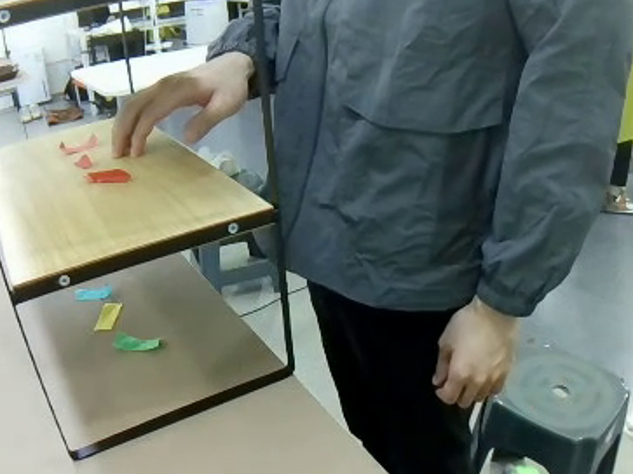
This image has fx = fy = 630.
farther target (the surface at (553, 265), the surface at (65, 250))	The surface at (553, 265)
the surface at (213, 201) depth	49.2 cm
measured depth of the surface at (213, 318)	64.5 cm
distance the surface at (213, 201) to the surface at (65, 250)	12.2 cm
